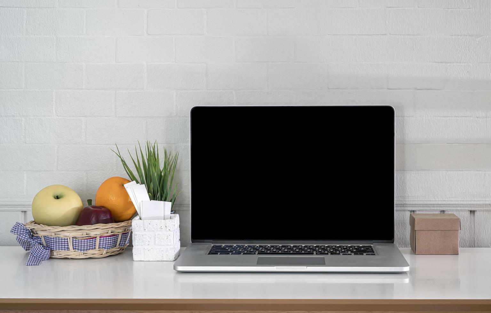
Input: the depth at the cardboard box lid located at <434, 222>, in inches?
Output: 40.5 inches.
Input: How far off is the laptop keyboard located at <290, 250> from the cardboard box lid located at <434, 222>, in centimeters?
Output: 25.2 centimeters.
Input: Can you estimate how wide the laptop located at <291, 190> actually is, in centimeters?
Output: 35.4 centimeters.
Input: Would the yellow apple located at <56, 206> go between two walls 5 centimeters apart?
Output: No.
